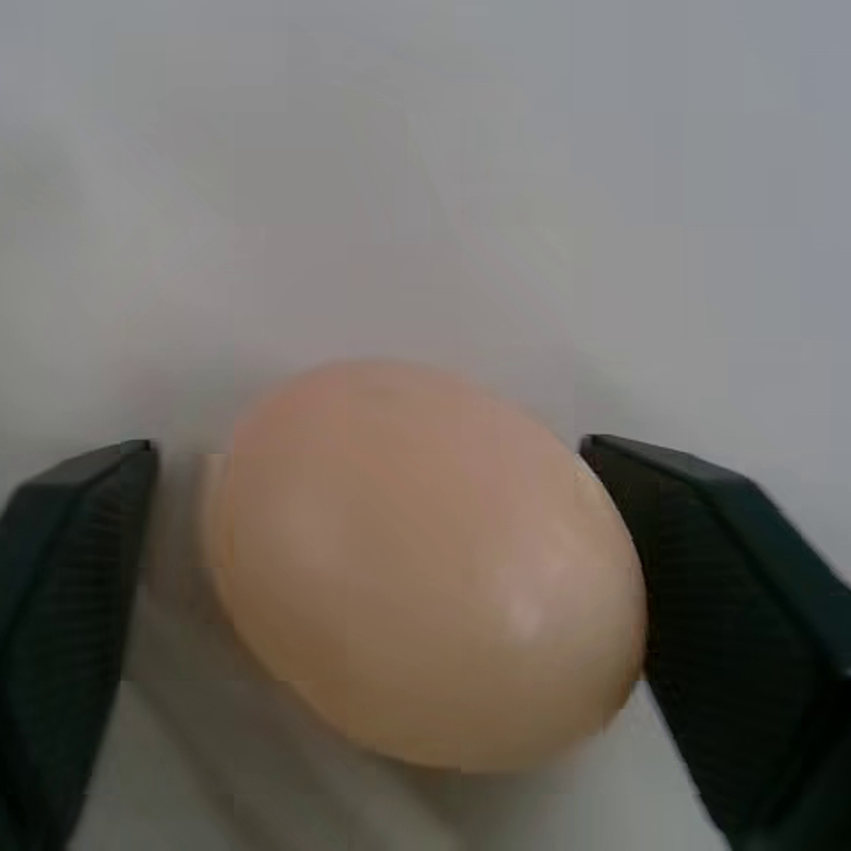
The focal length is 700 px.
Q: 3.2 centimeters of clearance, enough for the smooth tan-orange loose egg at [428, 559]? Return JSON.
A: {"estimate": false}
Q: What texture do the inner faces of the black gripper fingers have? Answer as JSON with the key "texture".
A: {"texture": "ridged"}
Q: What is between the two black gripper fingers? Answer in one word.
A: Egg
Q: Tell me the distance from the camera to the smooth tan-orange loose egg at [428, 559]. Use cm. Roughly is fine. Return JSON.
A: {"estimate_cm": 7}
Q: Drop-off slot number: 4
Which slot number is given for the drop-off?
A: Slot 4
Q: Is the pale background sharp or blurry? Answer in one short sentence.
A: The pale background is blurry.
